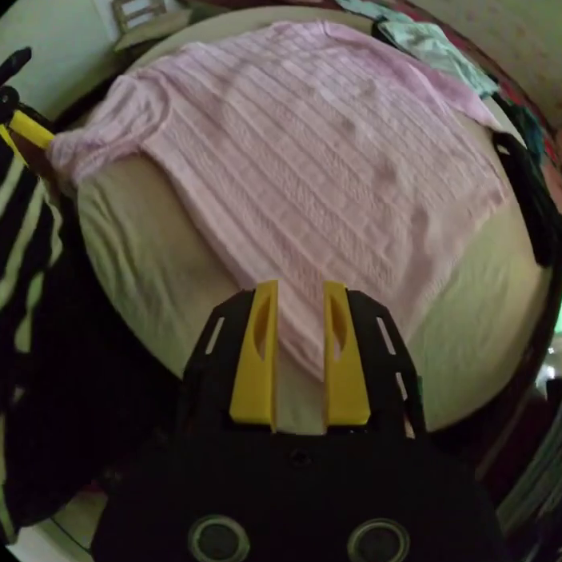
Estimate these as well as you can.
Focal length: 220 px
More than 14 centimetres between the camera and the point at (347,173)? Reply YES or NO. YES
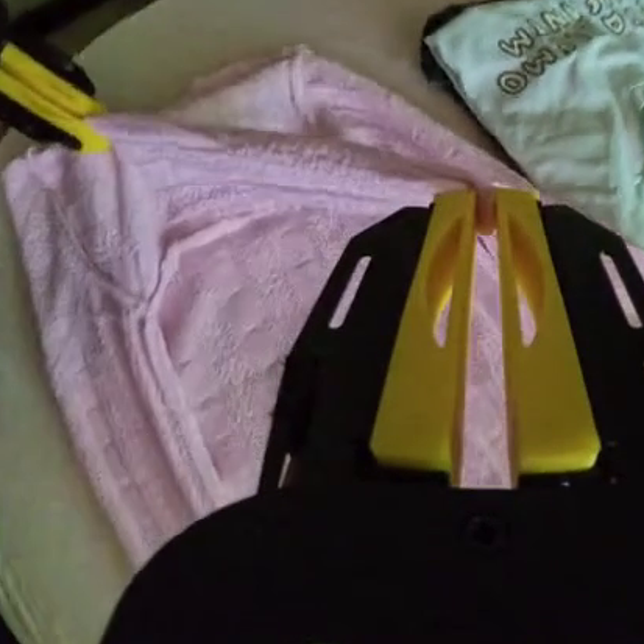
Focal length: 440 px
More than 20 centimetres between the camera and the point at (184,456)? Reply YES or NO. YES
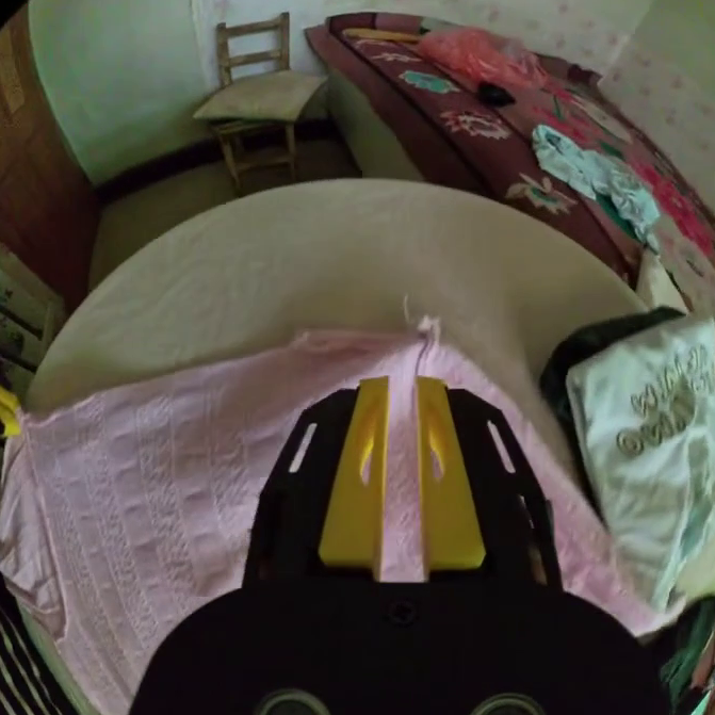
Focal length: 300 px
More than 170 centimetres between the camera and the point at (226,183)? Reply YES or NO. NO
